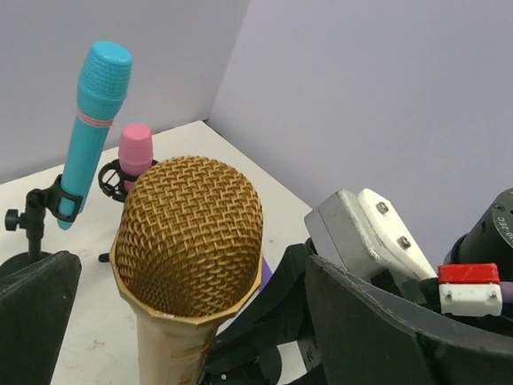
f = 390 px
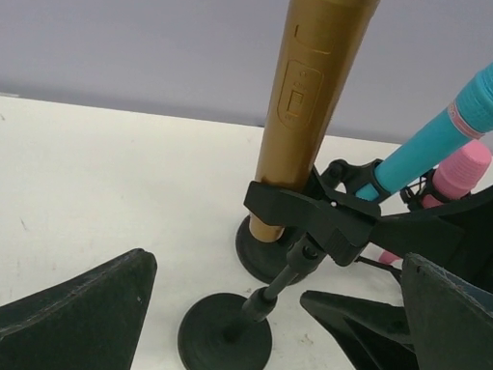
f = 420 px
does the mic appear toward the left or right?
right
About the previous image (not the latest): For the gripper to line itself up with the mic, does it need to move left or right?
left
